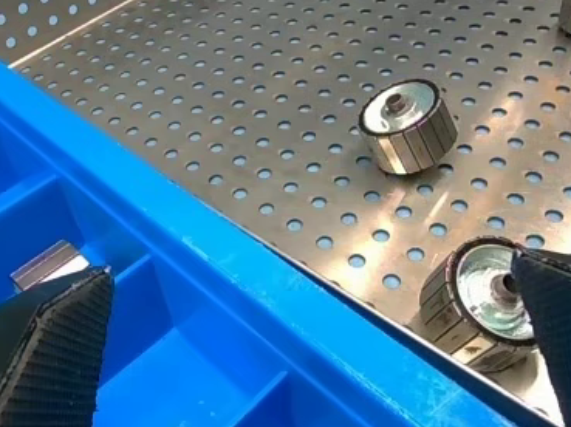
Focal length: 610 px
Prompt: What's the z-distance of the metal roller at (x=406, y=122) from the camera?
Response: The depth is 25.1 centimetres.

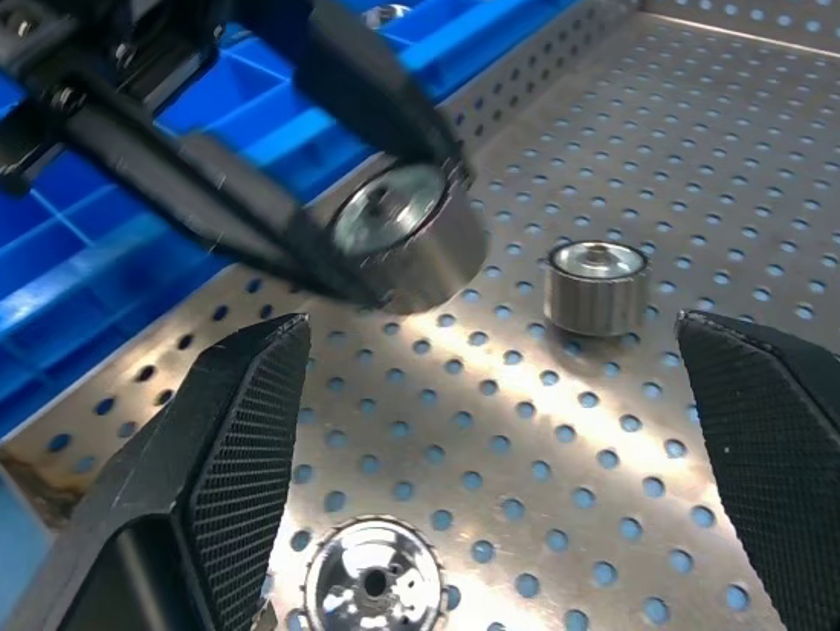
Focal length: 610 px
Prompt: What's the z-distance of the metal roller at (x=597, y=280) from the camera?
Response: The depth is 20.5 centimetres.

